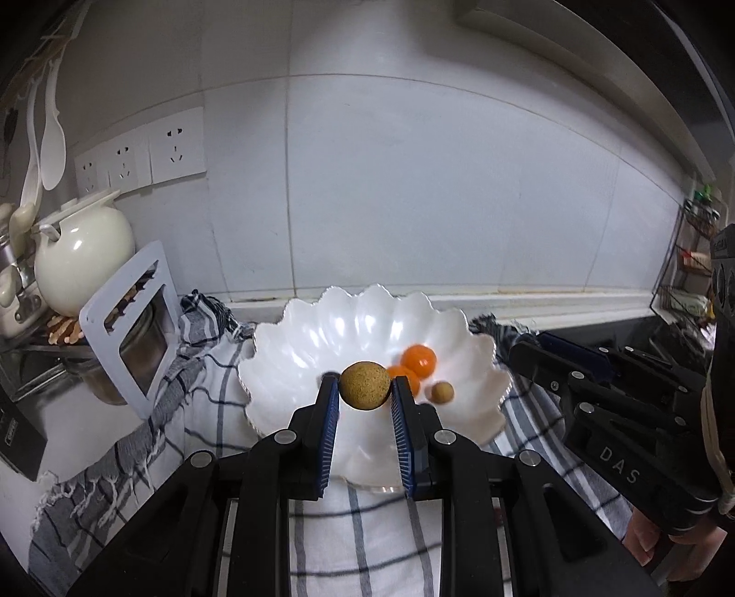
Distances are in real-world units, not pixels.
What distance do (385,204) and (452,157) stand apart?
0.375ft

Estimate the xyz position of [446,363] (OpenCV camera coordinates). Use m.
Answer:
(0.108, 0.068, 0.354)

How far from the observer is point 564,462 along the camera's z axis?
0.726ft

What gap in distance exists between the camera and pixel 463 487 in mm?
58

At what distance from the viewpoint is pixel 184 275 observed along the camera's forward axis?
0.37 metres

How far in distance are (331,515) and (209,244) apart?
0.37 m

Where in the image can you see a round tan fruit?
(365, 385)

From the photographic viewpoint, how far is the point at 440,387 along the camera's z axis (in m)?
0.31

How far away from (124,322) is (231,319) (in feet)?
0.56

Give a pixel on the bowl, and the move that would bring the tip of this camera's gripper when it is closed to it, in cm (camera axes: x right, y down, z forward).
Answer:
(294,340), offset (-8.7, 0.0, 21.4)

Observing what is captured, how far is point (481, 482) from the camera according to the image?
0.06 metres

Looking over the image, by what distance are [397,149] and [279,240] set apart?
198mm

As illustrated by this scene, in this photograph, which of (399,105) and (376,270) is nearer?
(399,105)

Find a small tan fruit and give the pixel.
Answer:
[442, 393]

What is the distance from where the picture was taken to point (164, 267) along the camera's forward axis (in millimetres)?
317

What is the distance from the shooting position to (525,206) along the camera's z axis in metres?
0.37

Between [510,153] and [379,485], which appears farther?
[510,153]

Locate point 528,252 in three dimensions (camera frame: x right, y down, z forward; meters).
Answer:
(0.282, -0.103, 0.422)

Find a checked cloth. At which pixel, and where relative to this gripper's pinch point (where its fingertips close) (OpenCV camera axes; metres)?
(368, 542), offset (0.004, 0.167, 0.056)

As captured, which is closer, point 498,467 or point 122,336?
point 498,467

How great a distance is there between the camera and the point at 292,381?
31.3 cm
